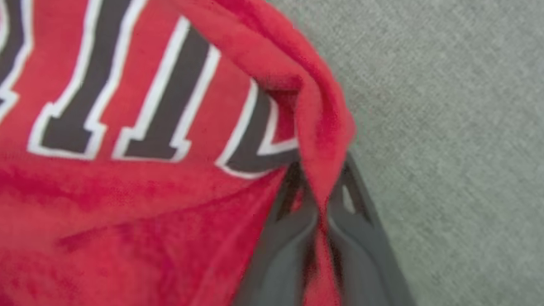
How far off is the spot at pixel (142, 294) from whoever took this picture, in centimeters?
Roughly 11.1 cm.
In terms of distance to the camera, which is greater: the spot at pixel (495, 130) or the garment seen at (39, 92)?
The spot at pixel (495, 130) is deeper.
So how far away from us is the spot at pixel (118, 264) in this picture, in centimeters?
It's about 11.0 cm away.
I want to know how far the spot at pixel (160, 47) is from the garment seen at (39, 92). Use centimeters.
Roughly 2.5 cm in a straight line.
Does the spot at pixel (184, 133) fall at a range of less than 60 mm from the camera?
no
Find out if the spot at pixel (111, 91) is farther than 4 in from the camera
no
